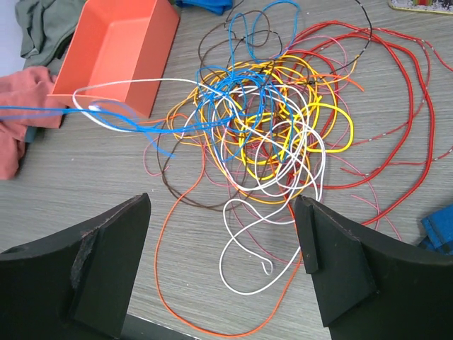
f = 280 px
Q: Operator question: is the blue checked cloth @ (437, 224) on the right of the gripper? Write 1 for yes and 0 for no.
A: 1
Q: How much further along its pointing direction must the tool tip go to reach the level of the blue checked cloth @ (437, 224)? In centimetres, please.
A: 3.8 cm
